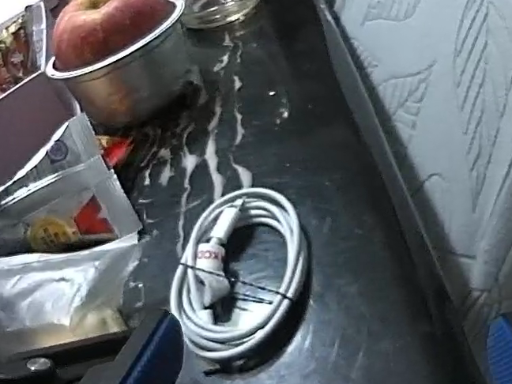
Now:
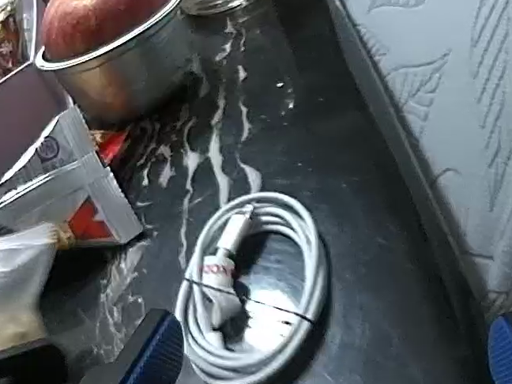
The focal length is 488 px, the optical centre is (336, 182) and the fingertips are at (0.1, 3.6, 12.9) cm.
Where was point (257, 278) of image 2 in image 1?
[247, 265]
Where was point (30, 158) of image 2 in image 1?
[41, 159]
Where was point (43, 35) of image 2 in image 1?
[54, 47]
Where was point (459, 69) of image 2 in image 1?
[443, 78]
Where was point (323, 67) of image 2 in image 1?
[316, 78]
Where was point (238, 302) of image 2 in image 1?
[227, 283]
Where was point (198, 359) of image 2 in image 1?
[190, 332]
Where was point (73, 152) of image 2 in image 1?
[81, 155]
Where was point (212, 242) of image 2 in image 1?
[206, 231]
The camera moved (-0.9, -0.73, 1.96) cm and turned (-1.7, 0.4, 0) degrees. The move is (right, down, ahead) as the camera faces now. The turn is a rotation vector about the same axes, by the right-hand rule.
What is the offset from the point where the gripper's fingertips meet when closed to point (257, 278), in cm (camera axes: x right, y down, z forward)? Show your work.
Match in image 1: (247, 265)
Lens distortion: small
Corrected for the turn = (247, 265) rotated by (1.7, -0.4, 0) degrees = (244, 250)
Disparity in y = 250 − 278 = -28 px
Pixels from centre = 250 − 182 = 68 px
Depth = (focal length × move down − pixels from centre × move ahead) / disparity = (488 × (-0.73) − 68 × 1.96) / (-28) = (-356.24 − 133.28) / (-28) = -489.52 / (-28) = 17.5 cm
Right of the camera = (x − centre x) × depth / focal length = (257 − 336) × 17.5 / 488 = -2.8 cm
Down from the camera = (y − centre y) × depth / focal length = (278 − 182) × 17.5 / 488 = 3.4 cm
From the fingertips = (right, down, depth) − fingertips = (-2.8, 3.4, 17.5) − (0.1, 3.6, 12.9) = (-2.9, -0.2, 4.6) cm
Would closing now pinch that exact spot? no
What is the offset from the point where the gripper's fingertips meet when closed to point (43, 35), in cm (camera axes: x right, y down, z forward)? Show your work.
Match in image 1: (54, 47)
Lens distortion: too large to triangulate
Depth ≈ 22.2 cm
Right of the camera ≈ -15.9 cm
Down from the camera ≈ -8.0 cm
From the fingertips = (right, down, depth) − fingertips = (-15.9, -8.0, 22.2) − (0.1, 3.6, 12.9) = (-16.0, -11.6, 9.3) cm
Would closing now pinch that exact spot? no
